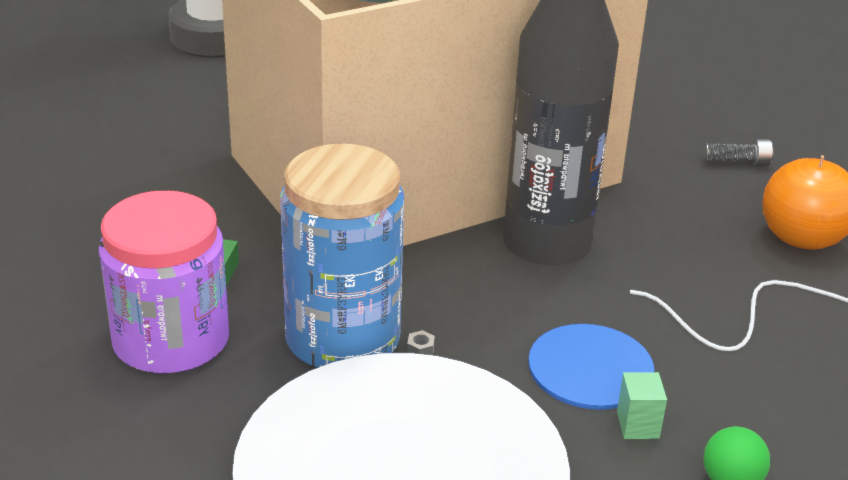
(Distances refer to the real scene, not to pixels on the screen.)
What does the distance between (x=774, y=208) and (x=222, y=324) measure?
1.528 feet

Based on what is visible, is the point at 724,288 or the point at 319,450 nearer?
the point at 319,450

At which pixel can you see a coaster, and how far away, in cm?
[586, 364], 92.7 cm

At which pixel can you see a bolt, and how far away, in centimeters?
[742,152], 116.8 centimeters

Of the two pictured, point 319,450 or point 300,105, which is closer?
point 319,450

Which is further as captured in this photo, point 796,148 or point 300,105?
point 796,148

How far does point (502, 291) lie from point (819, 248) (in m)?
0.277

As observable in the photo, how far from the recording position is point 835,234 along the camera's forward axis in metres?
1.032

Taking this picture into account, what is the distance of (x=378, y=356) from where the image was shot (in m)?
0.895

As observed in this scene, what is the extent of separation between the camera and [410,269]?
1024 mm

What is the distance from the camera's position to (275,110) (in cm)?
102.8

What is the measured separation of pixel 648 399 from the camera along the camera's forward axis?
0.849 meters

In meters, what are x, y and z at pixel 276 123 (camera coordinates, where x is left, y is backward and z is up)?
(0.122, -1.034, 0.096)

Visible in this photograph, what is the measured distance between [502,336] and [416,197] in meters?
0.147

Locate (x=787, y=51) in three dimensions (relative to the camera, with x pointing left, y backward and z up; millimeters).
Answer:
(-402, -1384, 209)

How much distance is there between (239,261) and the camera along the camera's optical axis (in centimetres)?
102.5

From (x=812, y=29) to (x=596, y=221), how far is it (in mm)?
505

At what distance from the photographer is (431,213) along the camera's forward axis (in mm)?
1048

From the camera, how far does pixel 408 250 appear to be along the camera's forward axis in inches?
41.19
